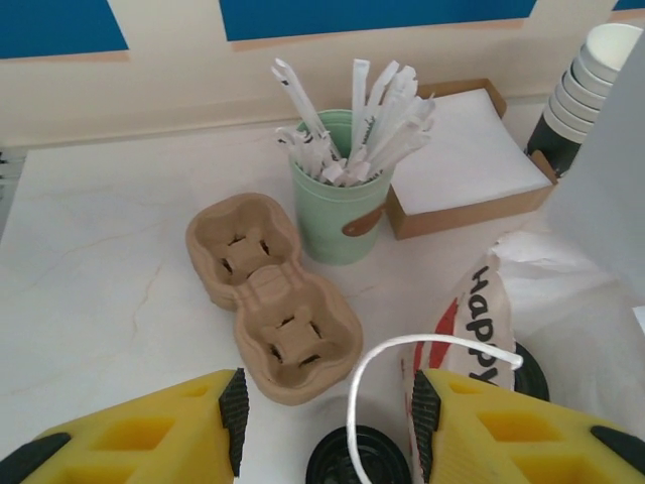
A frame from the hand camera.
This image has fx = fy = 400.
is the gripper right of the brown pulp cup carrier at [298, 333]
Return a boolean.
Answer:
true
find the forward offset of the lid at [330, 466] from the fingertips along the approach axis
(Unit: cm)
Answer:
around 15.5 cm
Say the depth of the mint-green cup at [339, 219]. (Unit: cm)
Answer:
around 40.5 cm
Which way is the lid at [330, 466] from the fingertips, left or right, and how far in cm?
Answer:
right: 0.3 cm
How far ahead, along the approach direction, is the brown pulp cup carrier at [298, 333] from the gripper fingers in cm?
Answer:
around 25.0 cm
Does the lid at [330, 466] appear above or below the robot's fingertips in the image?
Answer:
below
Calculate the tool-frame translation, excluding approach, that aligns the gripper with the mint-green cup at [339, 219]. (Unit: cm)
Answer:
right: 1.3 cm; down: 8.3 cm
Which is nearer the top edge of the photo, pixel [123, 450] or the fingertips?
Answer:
the fingertips
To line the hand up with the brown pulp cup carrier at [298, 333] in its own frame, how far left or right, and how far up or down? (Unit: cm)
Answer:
left: 2.8 cm; down: 18.4 cm
